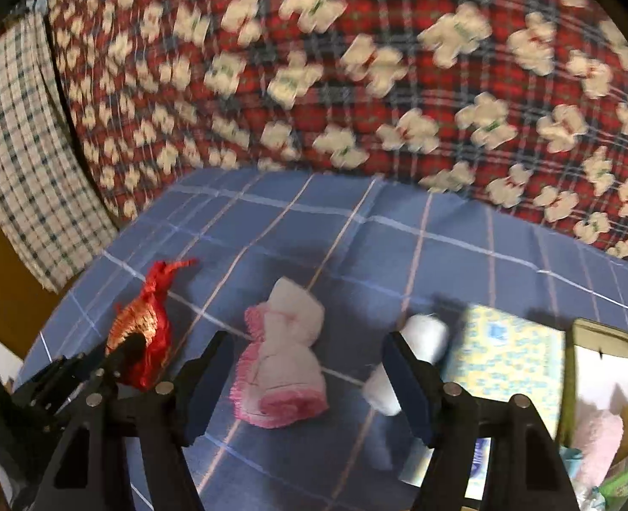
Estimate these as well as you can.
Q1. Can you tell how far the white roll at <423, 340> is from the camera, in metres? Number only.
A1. 0.169

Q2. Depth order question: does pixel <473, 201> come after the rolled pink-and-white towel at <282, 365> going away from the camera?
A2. Yes

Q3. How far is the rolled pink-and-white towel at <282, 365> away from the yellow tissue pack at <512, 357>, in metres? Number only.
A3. 0.149

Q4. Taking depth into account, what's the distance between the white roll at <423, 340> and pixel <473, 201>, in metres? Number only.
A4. 0.245

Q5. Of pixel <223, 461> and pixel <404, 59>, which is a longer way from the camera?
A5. pixel <404, 59>

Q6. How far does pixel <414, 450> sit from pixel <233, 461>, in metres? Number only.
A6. 0.127

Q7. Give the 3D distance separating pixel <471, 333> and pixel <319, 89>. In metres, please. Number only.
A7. 0.305

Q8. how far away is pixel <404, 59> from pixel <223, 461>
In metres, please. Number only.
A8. 0.406

